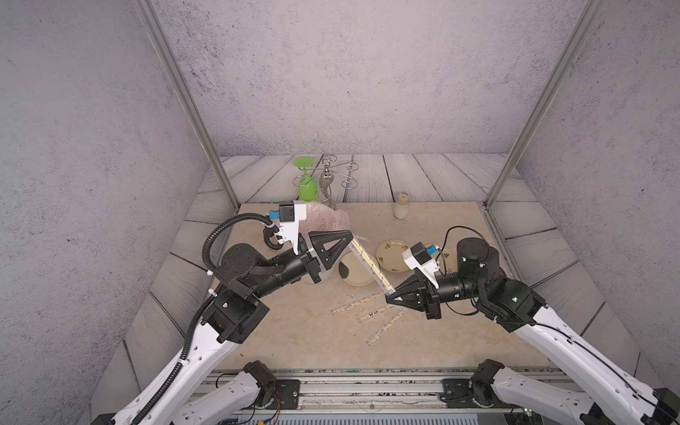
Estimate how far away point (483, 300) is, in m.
0.49
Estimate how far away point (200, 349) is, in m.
0.42
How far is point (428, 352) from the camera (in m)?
0.82
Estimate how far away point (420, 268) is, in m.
0.51
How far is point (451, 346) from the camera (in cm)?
83.5
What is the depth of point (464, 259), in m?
0.50
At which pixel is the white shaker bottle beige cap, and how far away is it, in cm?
(401, 210), 116.6 cm
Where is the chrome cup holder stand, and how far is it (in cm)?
(327, 171), 92.4 cm
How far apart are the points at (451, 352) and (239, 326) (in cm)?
66.7
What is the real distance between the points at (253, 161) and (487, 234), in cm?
102.5
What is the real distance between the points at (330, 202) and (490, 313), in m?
0.70
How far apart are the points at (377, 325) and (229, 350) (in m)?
0.54
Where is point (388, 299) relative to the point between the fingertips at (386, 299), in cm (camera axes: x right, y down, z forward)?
0.4, -0.1, -0.5
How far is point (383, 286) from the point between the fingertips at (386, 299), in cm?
3.3
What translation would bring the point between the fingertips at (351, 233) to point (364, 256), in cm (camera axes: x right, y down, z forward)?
2.7, 4.5, 1.6
